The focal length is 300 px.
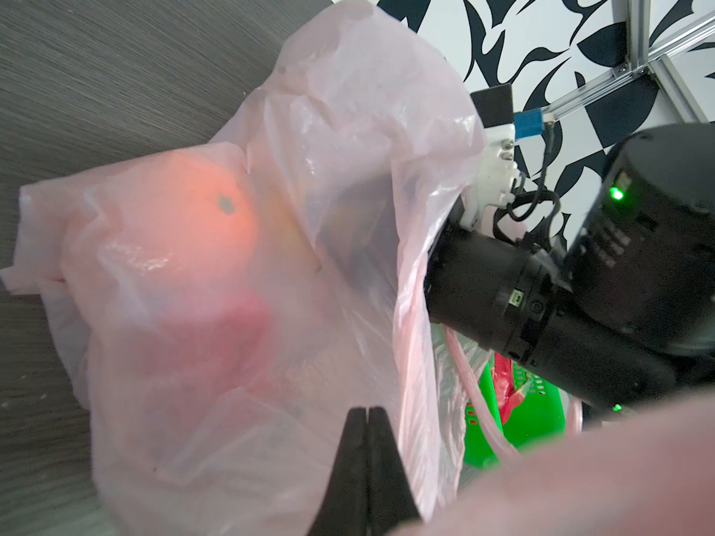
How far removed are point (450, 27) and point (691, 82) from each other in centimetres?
55.4

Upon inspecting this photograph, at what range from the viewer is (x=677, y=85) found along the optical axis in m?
0.628

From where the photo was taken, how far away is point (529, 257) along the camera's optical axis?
15.4 cm

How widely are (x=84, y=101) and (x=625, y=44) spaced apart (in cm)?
99.0

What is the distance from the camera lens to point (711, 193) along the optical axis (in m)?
0.086

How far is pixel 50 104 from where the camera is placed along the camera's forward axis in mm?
167

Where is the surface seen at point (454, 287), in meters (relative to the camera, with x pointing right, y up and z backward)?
(0.053, -0.009, -0.161)

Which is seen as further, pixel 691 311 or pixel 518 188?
pixel 518 188

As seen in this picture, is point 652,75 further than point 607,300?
Yes

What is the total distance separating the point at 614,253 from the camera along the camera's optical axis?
0.110 meters

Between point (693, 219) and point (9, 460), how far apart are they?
0.854 ft

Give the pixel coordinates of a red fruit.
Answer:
(226, 343)

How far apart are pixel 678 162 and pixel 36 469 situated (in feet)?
0.878

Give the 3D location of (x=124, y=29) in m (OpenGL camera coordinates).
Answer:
(-0.164, 0.157, -0.208)

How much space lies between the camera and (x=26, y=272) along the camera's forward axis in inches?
5.53

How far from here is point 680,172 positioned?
0.092 m

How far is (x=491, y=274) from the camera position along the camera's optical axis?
0.506 feet

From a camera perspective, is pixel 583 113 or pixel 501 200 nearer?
pixel 501 200
